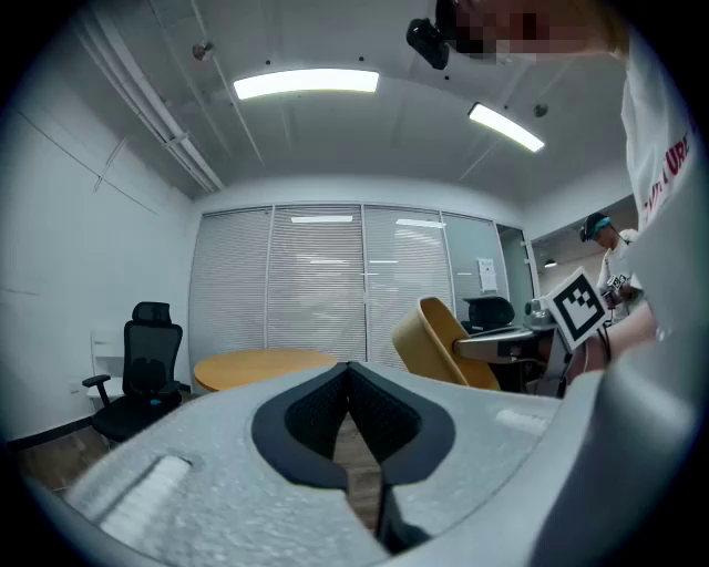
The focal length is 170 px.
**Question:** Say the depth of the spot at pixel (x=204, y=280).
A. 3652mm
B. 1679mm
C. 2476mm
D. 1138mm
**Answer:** B

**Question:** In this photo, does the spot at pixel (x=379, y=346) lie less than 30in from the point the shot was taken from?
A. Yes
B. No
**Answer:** B

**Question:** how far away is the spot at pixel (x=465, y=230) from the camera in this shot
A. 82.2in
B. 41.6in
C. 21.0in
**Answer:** A

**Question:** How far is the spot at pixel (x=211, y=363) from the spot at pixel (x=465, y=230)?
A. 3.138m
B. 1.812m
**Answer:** A

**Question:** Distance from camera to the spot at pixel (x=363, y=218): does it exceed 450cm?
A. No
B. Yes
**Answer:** A

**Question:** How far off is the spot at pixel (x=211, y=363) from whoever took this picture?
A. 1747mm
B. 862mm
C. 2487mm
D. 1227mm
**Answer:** B

